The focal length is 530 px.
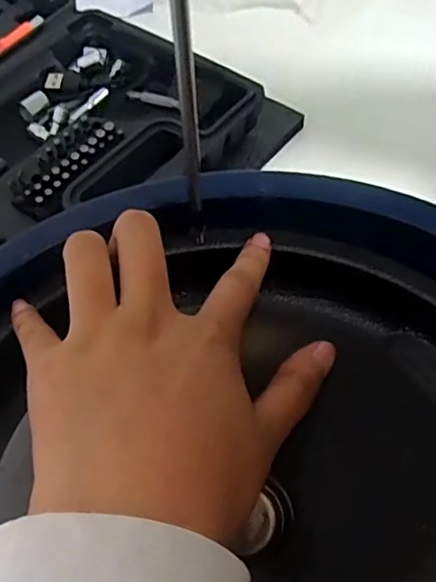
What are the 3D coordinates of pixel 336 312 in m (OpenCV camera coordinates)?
(0.056, 0.015, 0.264)

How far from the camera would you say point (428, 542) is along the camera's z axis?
174mm

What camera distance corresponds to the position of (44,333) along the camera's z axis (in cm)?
19.7

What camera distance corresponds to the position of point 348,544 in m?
0.17

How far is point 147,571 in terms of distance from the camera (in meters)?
0.10

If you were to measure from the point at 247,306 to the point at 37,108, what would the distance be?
257 millimetres

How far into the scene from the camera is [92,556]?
0.341 ft

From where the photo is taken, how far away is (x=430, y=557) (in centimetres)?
17.1

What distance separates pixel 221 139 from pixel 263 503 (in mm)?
246

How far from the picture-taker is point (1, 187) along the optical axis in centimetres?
34.2

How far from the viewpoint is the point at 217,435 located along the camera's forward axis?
0.15 meters

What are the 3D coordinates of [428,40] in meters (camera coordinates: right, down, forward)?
(0.166, -0.187, 0.498)

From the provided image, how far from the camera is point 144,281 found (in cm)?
19.4

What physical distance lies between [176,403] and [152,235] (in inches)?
2.91

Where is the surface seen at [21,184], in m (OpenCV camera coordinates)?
(-0.118, -0.057, 0.334)

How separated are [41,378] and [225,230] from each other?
0.408ft

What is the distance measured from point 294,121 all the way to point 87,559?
35.6 centimetres
